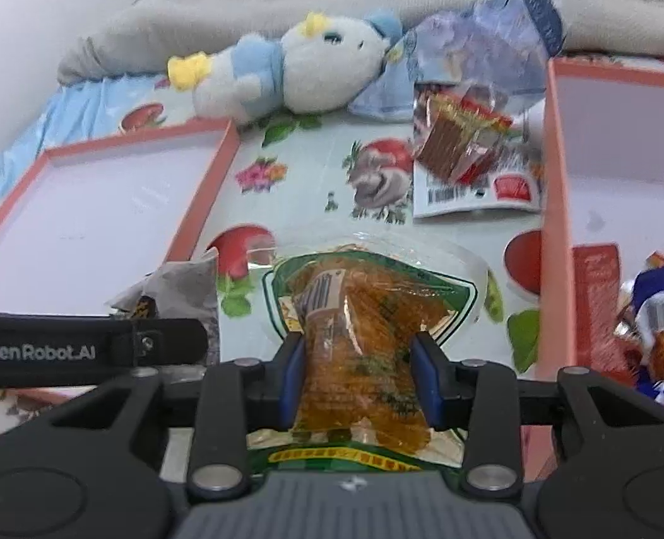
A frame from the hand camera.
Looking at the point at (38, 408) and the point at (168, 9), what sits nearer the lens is the point at (38, 408).
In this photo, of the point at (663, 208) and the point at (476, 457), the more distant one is the point at (663, 208).
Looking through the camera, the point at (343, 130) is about 49.3 cm away.
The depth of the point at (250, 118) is 51.0 cm.
